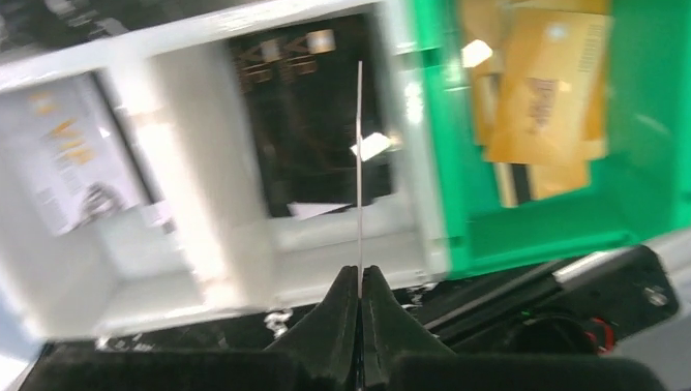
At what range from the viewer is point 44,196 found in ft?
0.90

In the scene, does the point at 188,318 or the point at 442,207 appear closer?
the point at 442,207

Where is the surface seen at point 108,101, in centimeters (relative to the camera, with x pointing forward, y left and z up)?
(28.1, 14.4, 5.6)

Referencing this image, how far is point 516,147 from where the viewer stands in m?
0.27

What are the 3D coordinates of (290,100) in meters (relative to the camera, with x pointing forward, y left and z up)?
(0.265, 0.032, 0.055)

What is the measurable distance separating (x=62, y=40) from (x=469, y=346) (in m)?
0.34

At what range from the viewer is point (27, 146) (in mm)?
266

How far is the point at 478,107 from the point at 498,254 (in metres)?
0.09

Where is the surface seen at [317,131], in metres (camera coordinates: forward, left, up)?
(0.273, 0.017, 0.038)

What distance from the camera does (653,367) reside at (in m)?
0.35

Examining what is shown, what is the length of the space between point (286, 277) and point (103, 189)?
0.417ft

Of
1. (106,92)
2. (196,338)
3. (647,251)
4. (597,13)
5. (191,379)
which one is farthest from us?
(196,338)

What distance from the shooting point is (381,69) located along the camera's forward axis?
0.26 metres

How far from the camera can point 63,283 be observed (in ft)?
0.92

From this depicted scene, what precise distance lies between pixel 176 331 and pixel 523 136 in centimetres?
29.4

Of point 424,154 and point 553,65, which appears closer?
point 424,154

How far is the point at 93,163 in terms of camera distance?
0.28 meters

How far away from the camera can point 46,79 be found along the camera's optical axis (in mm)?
204

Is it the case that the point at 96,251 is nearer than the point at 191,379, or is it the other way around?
the point at 191,379

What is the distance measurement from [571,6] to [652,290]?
0.693 feet

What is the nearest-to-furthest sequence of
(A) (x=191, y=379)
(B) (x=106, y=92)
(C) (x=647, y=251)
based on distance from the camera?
(A) (x=191, y=379), (B) (x=106, y=92), (C) (x=647, y=251)

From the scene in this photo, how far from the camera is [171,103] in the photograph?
20.3 centimetres

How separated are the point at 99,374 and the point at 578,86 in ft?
0.94
